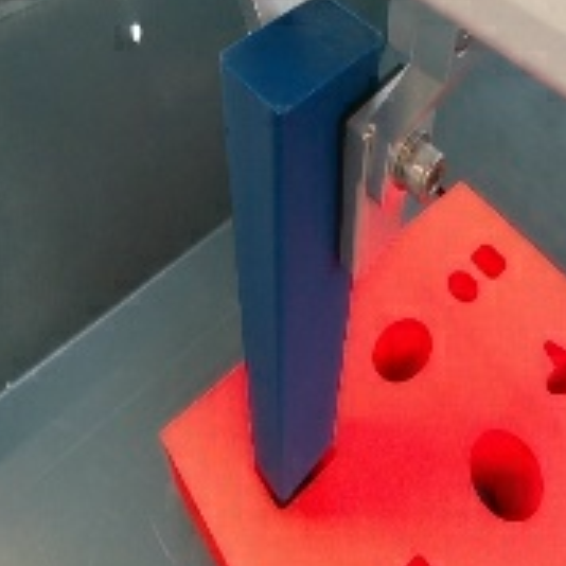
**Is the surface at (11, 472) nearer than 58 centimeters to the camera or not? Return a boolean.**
True

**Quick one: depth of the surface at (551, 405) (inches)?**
10 inches

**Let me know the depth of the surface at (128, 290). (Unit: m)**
0.35 meters

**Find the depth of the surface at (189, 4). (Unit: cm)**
31 centimeters

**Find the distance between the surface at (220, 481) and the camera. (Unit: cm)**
23 centimeters

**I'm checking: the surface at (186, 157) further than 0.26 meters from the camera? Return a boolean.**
True

